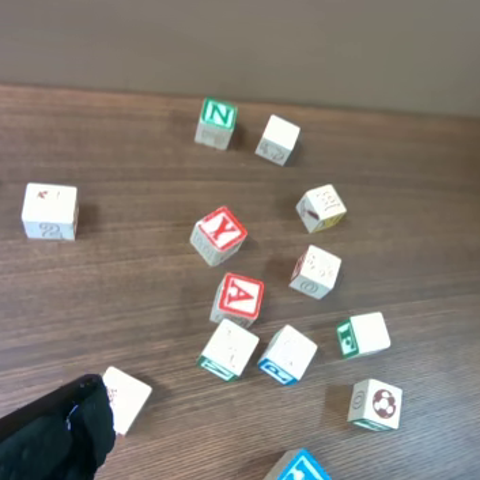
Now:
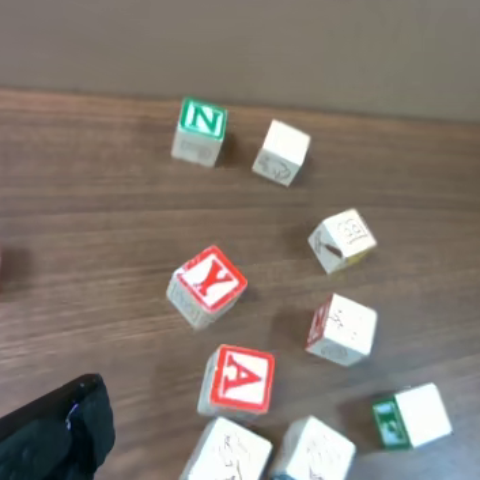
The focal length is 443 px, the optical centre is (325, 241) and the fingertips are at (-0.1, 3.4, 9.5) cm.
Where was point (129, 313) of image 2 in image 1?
[164, 251]
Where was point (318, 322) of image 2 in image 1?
[298, 265]
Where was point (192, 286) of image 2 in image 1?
[208, 233]
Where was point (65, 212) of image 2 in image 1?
[120, 180]
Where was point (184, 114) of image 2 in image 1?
[204, 110]
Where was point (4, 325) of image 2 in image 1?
[83, 254]
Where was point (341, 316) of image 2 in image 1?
[314, 260]
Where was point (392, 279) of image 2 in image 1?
[360, 240]
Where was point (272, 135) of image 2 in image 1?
[270, 126]
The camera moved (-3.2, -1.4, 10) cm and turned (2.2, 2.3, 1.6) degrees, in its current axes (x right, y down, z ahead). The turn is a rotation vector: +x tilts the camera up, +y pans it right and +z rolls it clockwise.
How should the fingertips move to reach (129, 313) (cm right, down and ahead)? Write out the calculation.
In image 1: (164, 251)
Lens distortion: small
With the camera's turn undone = (164, 251) rotated by (-2.2, -2.3, -1.6) degrees = (144, 273)
Disparity in y = 273 - 313 = -40 px
Pixels from centre = 273 - 241 = 32 px
Depth = (focal length * move down - pixels from centre * move ahead) / disparity = (443 * (-1.4) - 32 * 10) / (-40) = (-620.2 - 320) / (-40) = -940.2 / (-40) = 23.5 cm
Right of the camera = (x - centre x) * depth / focal length = (129 - 325) * 23.5 / 443 = -10.4 cm
Down from the camera = (y - centre y) * depth / focal length = (313 - 241) * 23.5 / 443 = 3.8 cm
Offset = (right, down, depth) - fingertips = (-10.4, 3.8, 23.5) - (-0.1, 3.4, 9.5) = (-10.3, 0.4, 14.0) cm
Is that point where the fingertips would close? no
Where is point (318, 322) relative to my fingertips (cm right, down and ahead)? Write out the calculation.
In image 1: (298, 265)
Lens distortion: small
With the camera's turn undone = (298, 265) rotated by (-2.2, -2.3, -1.6) degrees = (281, 283)
Disparity in y = 283 - 322 = -39 px
Pixels from centre = 283 - 241 = 42 px
Depth = (focal length * move down - pixels from centre * move ahead) / disparity = (443 * (-1.4) - 42 * 10) / (-39) = (-620.2 - 420) / (-39) = -1040.2 / (-39) = 26.7 cm
Right of the camera = (x - centre x) * depth / focal length = (318 - 325) * 26.7 / 443 = -0.4 cm
Down from the camera = (y - centre y) * depth / focal length = (322 - 241) * 26.7 / 443 = 4.9 cm
Offset = (right, down, depth) - fingertips = (-0.4, 4.9, 26.7) - (-0.1, 3.4, 9.5) = (-0.3, 1.5, 17.2) cm
Is that point where the fingertips would close? no
